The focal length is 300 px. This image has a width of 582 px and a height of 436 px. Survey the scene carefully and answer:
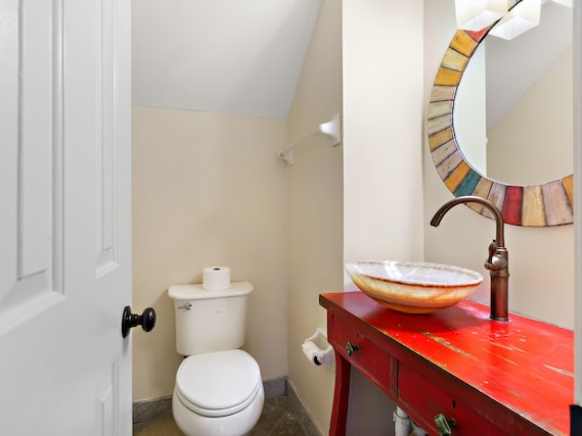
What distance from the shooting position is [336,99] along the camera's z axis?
1.25 metres

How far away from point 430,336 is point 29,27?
0.88 metres

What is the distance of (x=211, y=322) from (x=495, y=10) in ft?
5.63

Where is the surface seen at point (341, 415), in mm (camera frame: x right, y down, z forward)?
(178, 706, 1061)

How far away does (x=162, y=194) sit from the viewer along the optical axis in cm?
168

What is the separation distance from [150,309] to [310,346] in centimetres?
84

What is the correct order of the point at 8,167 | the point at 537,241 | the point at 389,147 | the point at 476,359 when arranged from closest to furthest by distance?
the point at 8,167, the point at 476,359, the point at 537,241, the point at 389,147

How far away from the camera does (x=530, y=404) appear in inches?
18.2

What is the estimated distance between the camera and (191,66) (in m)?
1.58

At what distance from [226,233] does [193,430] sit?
3.23 feet

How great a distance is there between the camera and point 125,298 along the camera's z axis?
2.05 feet

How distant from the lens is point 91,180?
17.5 inches

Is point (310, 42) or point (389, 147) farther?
point (310, 42)

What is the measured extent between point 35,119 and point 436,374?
746 millimetres

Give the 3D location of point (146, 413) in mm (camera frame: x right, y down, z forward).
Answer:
(-797, 1077, 1621)

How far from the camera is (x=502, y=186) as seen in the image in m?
0.97

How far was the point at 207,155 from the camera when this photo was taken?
1763 millimetres

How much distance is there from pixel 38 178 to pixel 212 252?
1.51m

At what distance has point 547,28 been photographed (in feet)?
2.95

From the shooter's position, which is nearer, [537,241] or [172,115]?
[537,241]

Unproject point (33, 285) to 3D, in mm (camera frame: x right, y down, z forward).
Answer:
(-260, 68, 294)

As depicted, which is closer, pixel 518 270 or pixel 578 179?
pixel 578 179

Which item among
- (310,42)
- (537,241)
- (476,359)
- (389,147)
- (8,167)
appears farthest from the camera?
(310,42)
